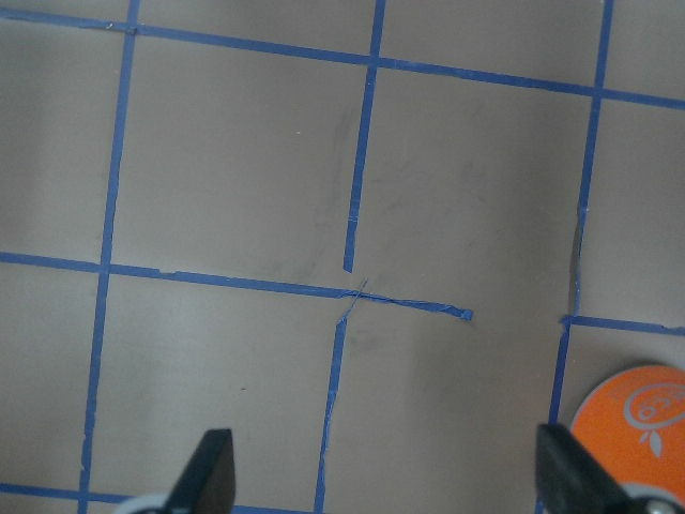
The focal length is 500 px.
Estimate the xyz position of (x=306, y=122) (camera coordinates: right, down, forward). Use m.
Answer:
(-0.038, -0.138, 0.503)

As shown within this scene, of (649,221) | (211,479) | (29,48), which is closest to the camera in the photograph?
(211,479)

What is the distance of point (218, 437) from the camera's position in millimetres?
138

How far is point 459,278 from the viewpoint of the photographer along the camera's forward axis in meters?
0.519

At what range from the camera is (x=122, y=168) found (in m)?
0.498

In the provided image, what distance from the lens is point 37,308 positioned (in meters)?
0.502

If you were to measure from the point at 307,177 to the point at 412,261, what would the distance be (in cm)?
13.9

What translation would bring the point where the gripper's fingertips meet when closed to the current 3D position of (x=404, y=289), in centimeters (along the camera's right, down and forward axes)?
(5.0, -2.5, 35.7)

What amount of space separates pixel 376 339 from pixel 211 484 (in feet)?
1.324

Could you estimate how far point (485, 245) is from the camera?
1.700 feet

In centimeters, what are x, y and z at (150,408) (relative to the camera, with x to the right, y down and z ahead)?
(-20.0, 15.5, 51.3)

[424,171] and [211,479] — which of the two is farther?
[424,171]

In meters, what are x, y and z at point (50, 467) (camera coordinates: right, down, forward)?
(-0.304, 0.216, 0.512)

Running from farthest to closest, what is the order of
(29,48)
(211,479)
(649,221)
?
(649,221) → (29,48) → (211,479)

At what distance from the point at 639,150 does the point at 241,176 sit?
1.361 ft

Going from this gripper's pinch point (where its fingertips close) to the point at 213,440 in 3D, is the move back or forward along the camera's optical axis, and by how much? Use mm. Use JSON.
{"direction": "back", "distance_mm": 24}

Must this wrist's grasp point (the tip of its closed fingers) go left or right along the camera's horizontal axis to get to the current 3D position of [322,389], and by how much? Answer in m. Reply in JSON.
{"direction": "left", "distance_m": 0.034}

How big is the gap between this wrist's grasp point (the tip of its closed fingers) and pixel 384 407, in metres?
0.377

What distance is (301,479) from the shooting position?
20.62 inches

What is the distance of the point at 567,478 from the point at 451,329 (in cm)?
40.2

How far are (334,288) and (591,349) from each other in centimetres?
28.2

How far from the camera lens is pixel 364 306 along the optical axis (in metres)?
0.517

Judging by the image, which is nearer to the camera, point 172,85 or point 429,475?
point 172,85

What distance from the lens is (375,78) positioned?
1.652 ft

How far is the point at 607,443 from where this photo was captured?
1.520 feet

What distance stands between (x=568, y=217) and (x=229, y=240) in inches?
13.90
